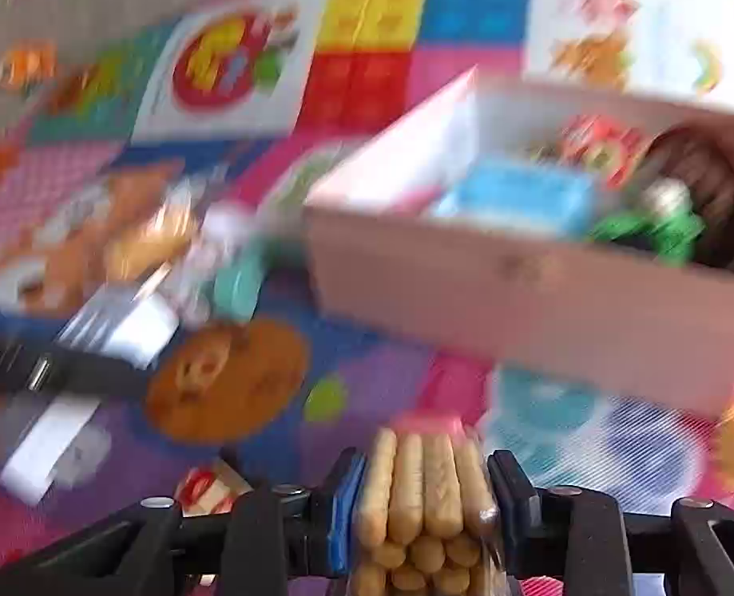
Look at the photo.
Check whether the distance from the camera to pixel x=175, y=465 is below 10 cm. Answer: nope
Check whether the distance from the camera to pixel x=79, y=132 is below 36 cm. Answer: nope
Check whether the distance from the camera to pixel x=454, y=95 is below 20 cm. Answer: nope
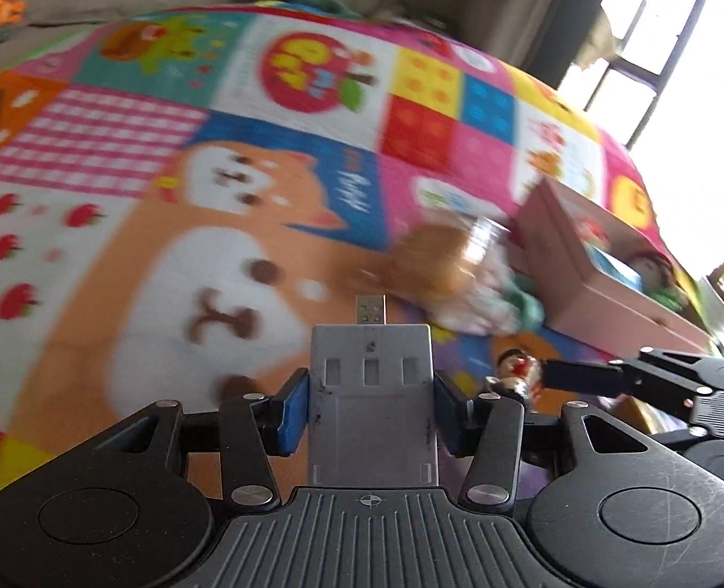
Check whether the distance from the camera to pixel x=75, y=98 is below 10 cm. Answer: nope
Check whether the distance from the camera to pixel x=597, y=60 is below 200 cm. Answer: yep
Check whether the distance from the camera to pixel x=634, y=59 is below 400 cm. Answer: yep
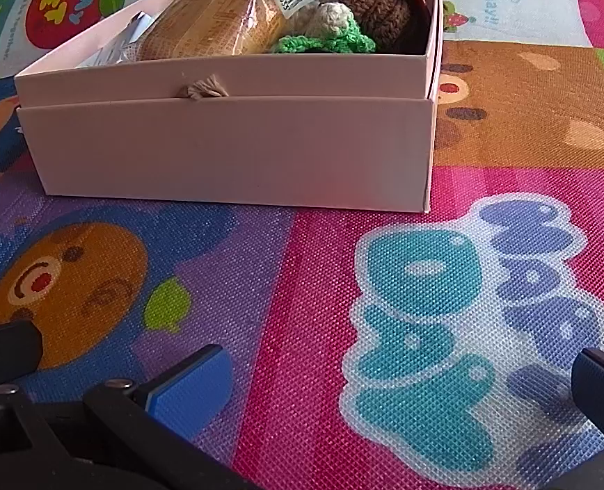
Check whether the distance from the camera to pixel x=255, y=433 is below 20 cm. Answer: yep
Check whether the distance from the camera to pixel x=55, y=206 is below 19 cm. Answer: nope
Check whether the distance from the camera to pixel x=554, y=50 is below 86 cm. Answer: yep
